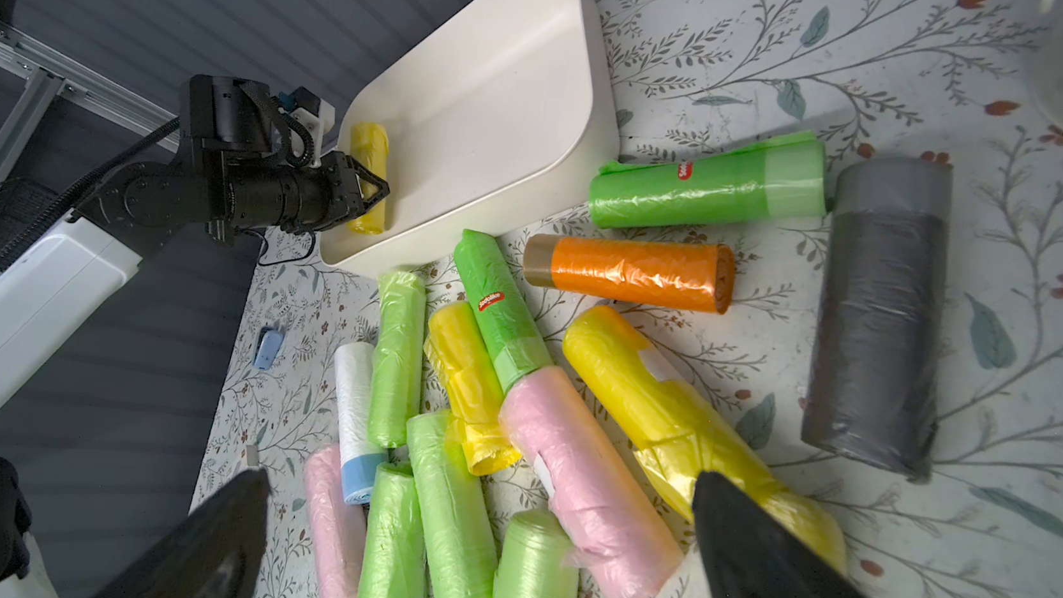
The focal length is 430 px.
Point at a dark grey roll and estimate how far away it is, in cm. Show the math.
Pixel: (878, 327)
Endpoints: (863, 462), (906, 157)
Apparent size = sqrt((906 - 863)**2 + (462 - 157)**2) = 308 px
Physical size ~ 14.6 cm
Depth = focal length * physical size / apparent size = 430 * 14.6 / 308 = 20.4 cm
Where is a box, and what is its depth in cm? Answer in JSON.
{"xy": [487, 95], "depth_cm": 53.1}
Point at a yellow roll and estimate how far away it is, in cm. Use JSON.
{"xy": [369, 148], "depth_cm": 54.2}
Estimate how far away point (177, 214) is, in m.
0.343
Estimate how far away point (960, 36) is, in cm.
25.9
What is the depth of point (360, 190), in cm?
50.5
